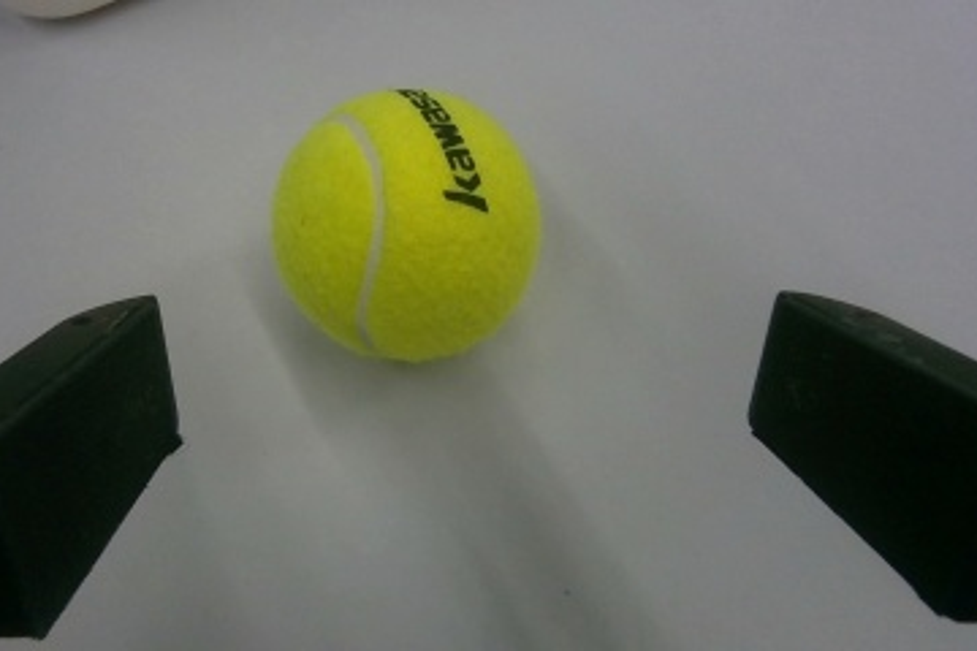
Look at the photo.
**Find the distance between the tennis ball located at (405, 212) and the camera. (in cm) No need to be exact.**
12 cm.

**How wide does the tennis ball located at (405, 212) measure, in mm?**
61 mm.

